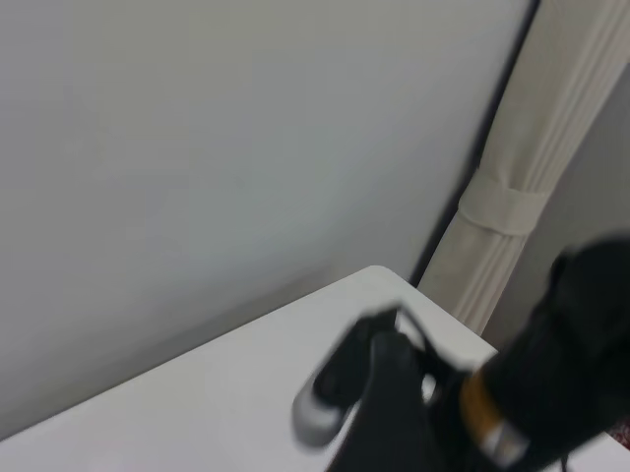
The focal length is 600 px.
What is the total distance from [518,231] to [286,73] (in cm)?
76.6

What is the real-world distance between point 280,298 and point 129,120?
48.7 cm

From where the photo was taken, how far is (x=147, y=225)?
679 mm

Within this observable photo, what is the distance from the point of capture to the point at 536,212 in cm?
129.5

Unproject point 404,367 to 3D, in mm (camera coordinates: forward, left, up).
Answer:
(109, -15, -22)

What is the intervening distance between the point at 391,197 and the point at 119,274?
22.12 inches

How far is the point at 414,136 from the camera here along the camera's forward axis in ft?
3.41

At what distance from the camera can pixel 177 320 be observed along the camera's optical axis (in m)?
0.82

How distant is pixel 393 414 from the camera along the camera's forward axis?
0.09 meters

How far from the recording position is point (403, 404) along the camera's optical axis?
9.6cm

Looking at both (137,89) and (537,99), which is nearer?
(137,89)

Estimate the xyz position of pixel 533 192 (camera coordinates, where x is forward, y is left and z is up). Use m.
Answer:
(1.249, -0.435, 0.105)

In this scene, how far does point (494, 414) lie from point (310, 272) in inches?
28.89

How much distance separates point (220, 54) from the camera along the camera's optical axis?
618mm

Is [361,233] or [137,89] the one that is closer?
[137,89]

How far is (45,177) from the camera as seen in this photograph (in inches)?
21.66

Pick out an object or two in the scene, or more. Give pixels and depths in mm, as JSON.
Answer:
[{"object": "desk", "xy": [197, 393], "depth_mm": 703}, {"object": "tied curtain", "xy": [512, 206], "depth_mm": 1265}]

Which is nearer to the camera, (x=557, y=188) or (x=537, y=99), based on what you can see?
(x=537, y=99)
